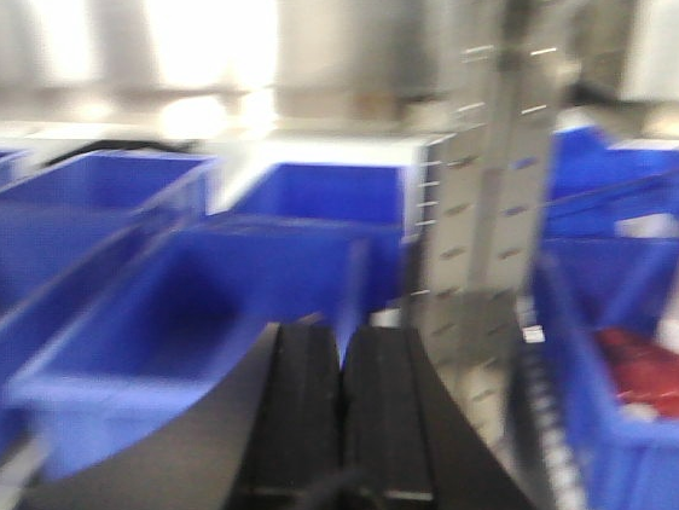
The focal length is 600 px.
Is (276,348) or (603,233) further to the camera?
(603,233)

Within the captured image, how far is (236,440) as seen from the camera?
79 millimetres

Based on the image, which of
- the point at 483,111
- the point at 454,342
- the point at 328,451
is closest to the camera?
the point at 328,451

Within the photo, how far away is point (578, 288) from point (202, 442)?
3.662ft

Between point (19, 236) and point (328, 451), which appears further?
point (19, 236)

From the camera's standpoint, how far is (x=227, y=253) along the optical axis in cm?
99.1

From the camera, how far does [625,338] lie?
1.074 meters

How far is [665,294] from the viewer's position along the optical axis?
1092 millimetres

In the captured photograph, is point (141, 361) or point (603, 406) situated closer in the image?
point (603, 406)

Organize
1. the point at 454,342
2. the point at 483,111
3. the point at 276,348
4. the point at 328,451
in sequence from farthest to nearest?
the point at 454,342
the point at 483,111
the point at 276,348
the point at 328,451

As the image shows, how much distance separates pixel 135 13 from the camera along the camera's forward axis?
1.266 ft

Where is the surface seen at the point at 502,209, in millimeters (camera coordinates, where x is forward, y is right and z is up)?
(605, 163, 46)

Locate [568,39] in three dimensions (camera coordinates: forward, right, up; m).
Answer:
(0.504, 0.192, 0.181)

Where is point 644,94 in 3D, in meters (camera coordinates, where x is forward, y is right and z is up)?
(0.393, 0.198, 0.104)

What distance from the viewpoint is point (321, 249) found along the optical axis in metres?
0.972

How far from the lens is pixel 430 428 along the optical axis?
0.291 feet

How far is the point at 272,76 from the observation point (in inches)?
15.30

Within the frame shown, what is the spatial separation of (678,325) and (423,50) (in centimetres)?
94.9

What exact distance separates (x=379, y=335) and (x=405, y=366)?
0.037 ft

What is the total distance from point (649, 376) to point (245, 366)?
98.6 cm

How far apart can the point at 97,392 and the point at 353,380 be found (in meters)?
0.571

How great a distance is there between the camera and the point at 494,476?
7.9 cm

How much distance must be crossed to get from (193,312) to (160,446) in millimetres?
979
